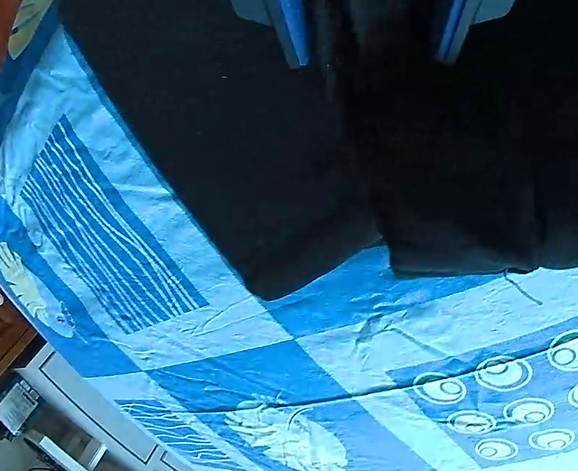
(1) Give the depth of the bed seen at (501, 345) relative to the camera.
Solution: 224 mm
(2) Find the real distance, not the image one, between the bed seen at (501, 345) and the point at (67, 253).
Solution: 344 mm
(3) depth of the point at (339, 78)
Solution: 113 mm
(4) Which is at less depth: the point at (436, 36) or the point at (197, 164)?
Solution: the point at (436, 36)
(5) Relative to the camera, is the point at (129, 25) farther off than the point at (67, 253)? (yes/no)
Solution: no
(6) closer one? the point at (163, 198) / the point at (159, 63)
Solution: the point at (159, 63)
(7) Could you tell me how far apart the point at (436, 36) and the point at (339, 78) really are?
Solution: 30 mm
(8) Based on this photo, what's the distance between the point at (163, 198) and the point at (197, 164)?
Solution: 100 mm
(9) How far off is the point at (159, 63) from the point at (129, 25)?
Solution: 19 mm
